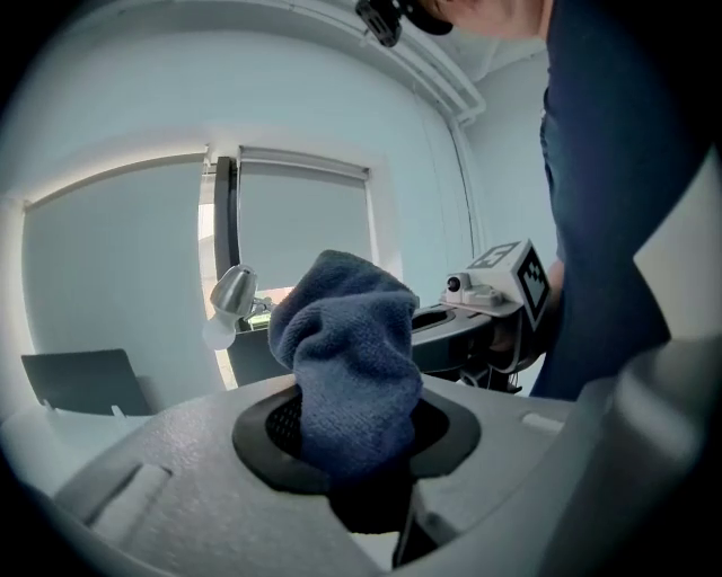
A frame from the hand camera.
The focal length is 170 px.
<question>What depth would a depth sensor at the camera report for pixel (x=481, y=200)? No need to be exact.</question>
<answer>Approximately 142 centimeters</answer>
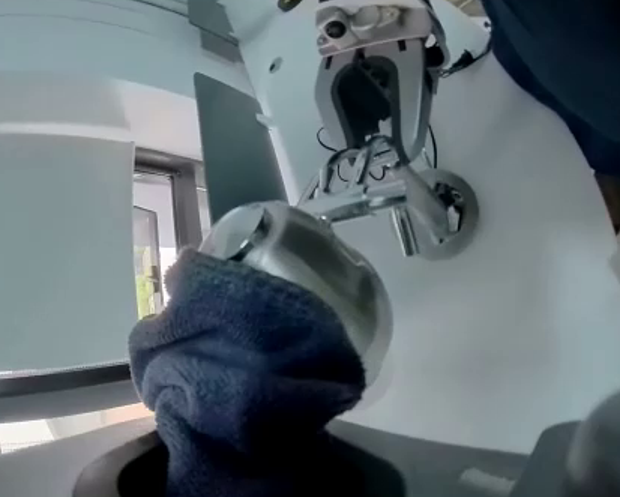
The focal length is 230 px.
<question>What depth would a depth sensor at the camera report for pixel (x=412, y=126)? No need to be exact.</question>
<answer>Approximately 17 centimeters</answer>
